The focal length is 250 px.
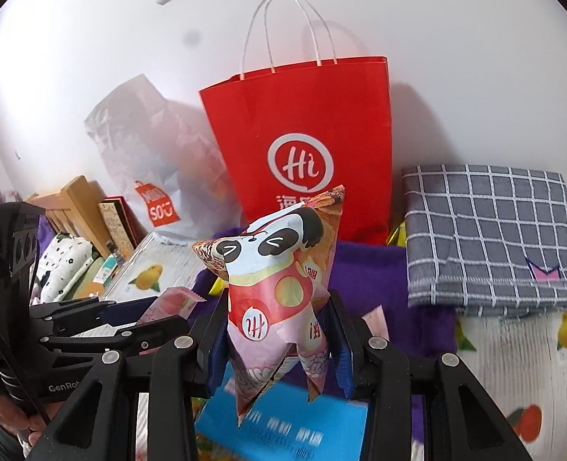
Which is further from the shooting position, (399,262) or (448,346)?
(399,262)

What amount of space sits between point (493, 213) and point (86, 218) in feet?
3.763

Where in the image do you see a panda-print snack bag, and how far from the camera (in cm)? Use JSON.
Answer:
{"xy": [276, 280], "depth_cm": 8.0}

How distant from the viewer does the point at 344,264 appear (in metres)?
0.355

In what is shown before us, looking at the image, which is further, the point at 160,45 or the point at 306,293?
the point at 160,45

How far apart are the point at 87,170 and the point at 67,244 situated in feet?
2.010

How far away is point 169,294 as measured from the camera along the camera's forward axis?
0.603 ft

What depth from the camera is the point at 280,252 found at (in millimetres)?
82

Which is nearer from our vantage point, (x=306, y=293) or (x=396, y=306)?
(x=306, y=293)

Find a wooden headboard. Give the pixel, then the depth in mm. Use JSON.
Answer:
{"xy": [77, 199], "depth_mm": 678}

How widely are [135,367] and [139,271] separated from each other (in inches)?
17.69

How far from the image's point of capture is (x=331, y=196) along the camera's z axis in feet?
0.346

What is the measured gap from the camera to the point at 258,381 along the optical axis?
0.080m

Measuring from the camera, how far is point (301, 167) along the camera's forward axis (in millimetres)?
304

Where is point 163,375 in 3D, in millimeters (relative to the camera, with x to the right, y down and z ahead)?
(-34, 42, 57)

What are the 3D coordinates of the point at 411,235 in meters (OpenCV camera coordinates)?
(0.169, 0.007, 0.299)

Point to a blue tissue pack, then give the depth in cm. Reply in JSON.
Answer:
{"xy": [284, 430], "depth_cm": 16.3}

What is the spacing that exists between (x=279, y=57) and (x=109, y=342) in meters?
0.417

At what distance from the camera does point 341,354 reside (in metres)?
0.077

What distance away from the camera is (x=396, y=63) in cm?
27.9

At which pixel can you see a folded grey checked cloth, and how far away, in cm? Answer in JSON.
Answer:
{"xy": [491, 235], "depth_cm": 26.2}
